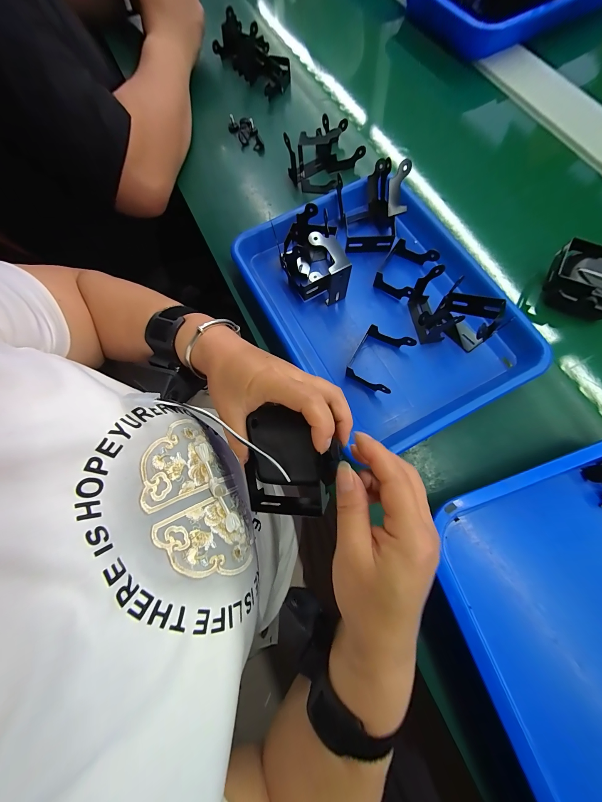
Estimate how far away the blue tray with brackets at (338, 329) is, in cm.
31.6
